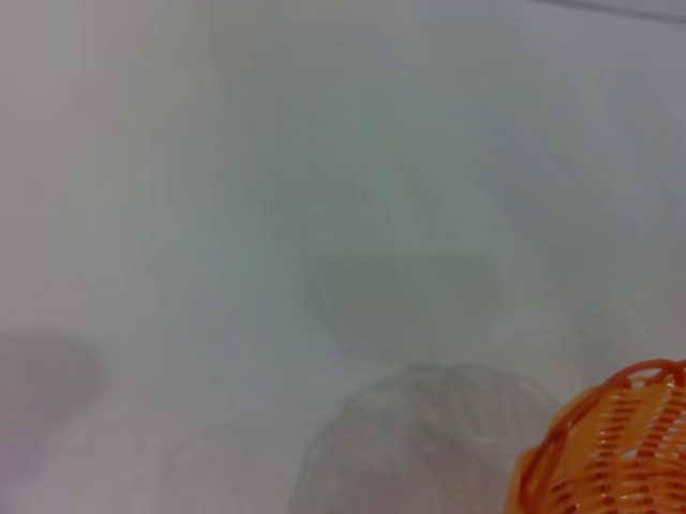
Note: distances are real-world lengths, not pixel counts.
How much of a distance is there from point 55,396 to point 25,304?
3.5 centimetres

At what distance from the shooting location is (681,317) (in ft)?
1.357

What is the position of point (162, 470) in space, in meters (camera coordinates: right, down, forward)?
(-0.061, 0.074, 0.231)

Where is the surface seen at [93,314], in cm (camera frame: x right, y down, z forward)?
(-9.0, 2.0, 24.4)

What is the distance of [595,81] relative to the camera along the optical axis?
49.1cm

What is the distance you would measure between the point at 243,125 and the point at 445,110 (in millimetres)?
137

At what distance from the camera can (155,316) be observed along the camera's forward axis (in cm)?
25.5

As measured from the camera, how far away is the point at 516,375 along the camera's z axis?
33.1 centimetres

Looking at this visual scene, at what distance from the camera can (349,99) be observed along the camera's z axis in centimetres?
36.1

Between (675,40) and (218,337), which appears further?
(675,40)

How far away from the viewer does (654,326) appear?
1.307ft

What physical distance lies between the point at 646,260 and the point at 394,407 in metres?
0.229

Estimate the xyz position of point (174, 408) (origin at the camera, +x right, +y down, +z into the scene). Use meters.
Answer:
(-0.060, 0.055, 0.242)

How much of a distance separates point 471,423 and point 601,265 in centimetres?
15.7

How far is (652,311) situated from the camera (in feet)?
1.324

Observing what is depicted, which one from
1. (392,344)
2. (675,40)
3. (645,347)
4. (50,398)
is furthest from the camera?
(675,40)

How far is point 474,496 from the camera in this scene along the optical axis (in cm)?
28.4

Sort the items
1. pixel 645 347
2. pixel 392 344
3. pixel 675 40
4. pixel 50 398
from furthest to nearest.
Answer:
pixel 675 40, pixel 645 347, pixel 392 344, pixel 50 398

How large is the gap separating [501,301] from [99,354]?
0.206 m

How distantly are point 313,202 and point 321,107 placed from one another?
61mm

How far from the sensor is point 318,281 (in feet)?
0.982

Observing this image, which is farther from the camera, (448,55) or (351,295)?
(448,55)

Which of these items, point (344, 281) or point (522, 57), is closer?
point (344, 281)
